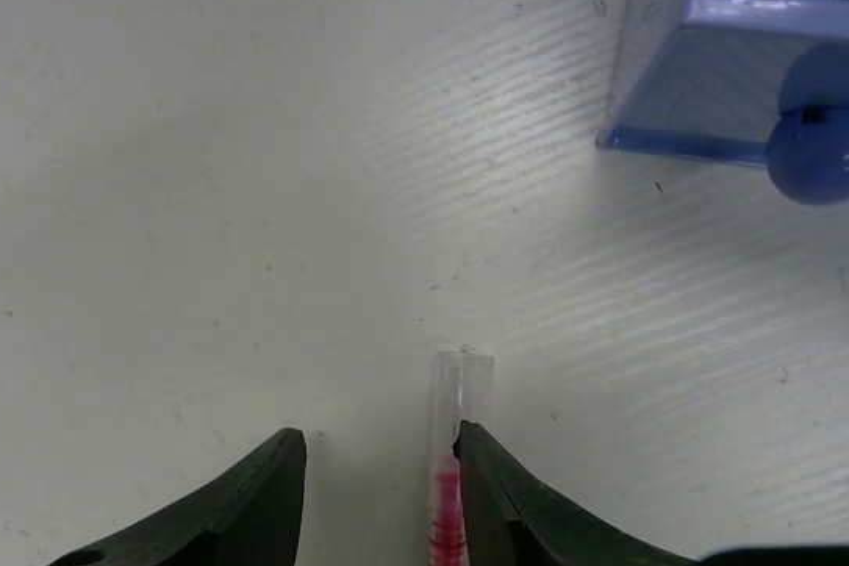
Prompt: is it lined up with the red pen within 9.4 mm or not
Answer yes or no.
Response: no

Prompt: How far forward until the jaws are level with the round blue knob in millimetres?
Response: about 10 mm

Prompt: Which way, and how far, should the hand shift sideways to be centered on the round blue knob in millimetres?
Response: right: 76 mm

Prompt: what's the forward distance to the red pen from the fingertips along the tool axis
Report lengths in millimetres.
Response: about 16 mm

